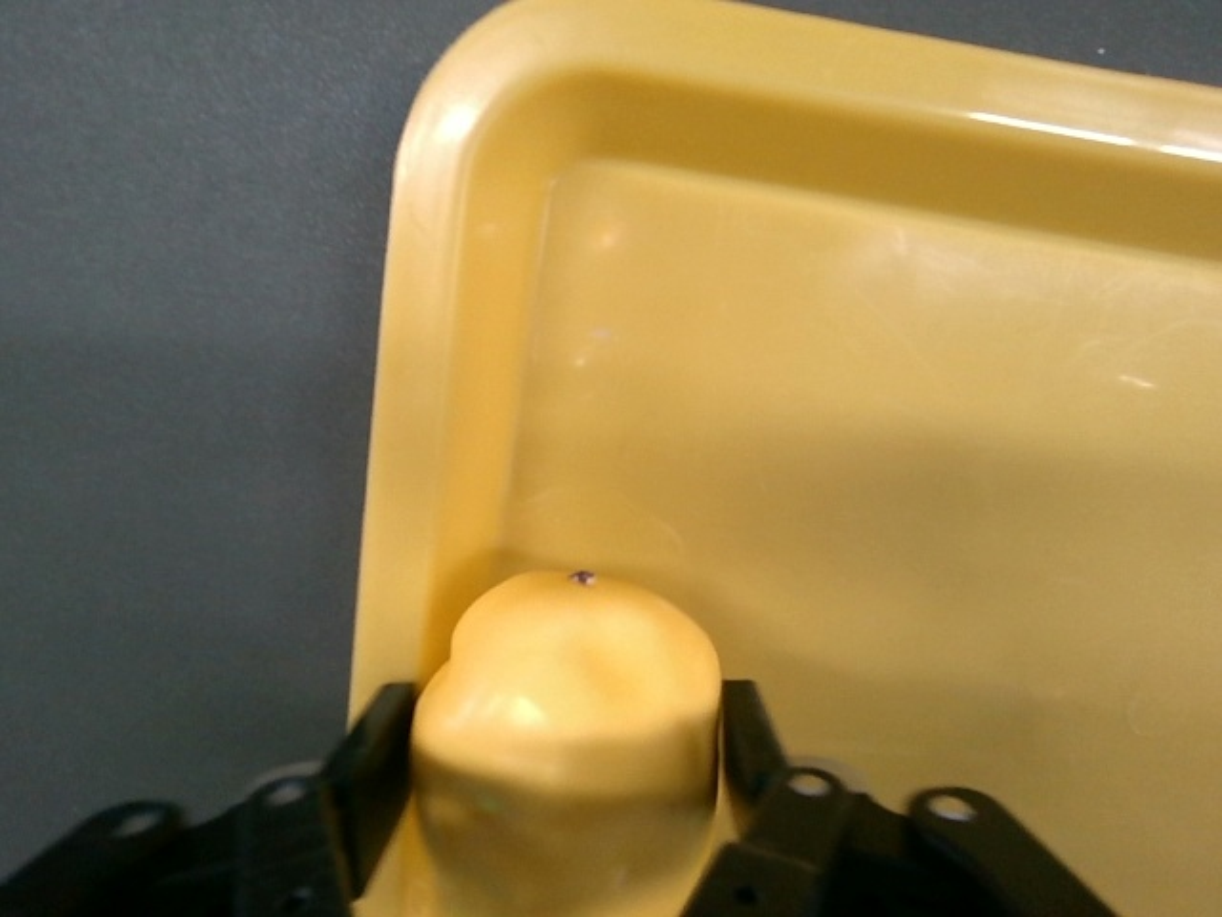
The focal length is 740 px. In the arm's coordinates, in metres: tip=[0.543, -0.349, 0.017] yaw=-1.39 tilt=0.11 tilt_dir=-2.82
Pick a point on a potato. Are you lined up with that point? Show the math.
Potato: pixel (568, 719)
Going straight down, the gripper lands at: (570, 746)
Gap right in the image: about 0.002 m
Gap up in the image: about 0.025 m
Image right, in the arm's axes = (cos(yaw), sin(yaw)) = (cos(-1.39), sin(-1.39)) = (0.180, -0.984)
Image up, in the arm's axes = (-sin(yaw), cos(yaw)) = (0.984, 0.180)
Move = gap right * image right + gap up * image up = 0.002 * (0.180, -0.984) + 0.025 * (0.984, 0.180) = (0.025, 0.003) m
New position = tip + move = (0.543, -0.349) + (0.025, 0.003) = (0.568, -0.346) m
Distance to move = sqrt(0.025^2 + 0.003^2) = 0.025 m
Lined up (within 0.02 m)? 0.025 >= 0.02, so no
